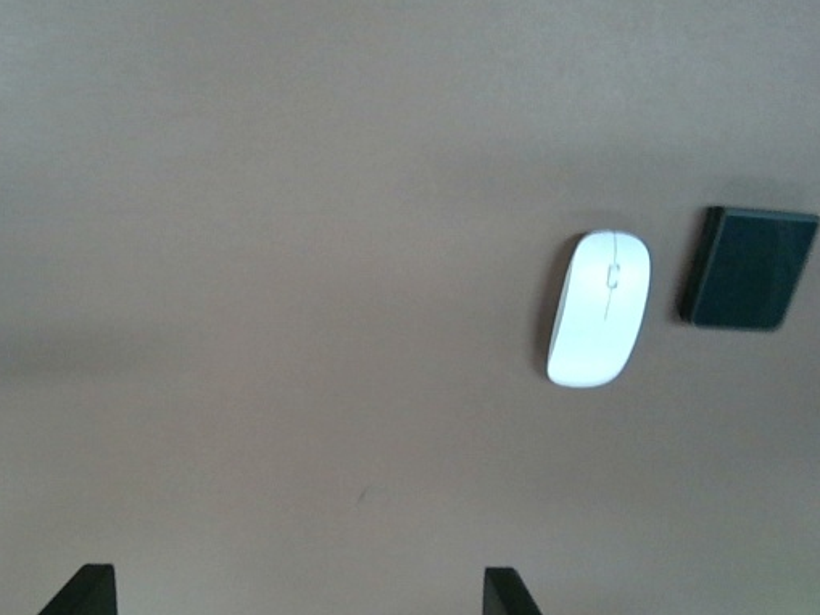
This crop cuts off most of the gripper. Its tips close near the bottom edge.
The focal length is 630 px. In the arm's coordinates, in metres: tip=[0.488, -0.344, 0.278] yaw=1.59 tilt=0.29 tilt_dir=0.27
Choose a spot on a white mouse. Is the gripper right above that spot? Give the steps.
White mouse: pixel (603, 297)
Going straight down, the gripper lands at: (291, 307)
Error right in the image ~ 0.207 m
Error up in the image ~ 0.006 m
Image right, in the arm's axes = (cos(yaw), sin(yaw)) = (cos(1.59), sin(1.59)) = (-0.019, 1.000)
Image up, in the arm's axes = (-sin(yaw), cos(yaw)) = (-1.000, -0.019)
Move = error right * image right + error up * image up = 0.207 * (-0.019, 1.000) + 0.006 * (-1.000, -0.019) = (-0.010, 0.207) m
Target = tip + move = (0.488, -0.344) + (-0.010, 0.207) = (0.478, -0.137) m
Length of the move = sqrt((-0.010)**2 + 0.207**2) = 0.207 m
Lined up (within 0.02 m)? 0.207 >= 0.02, so no
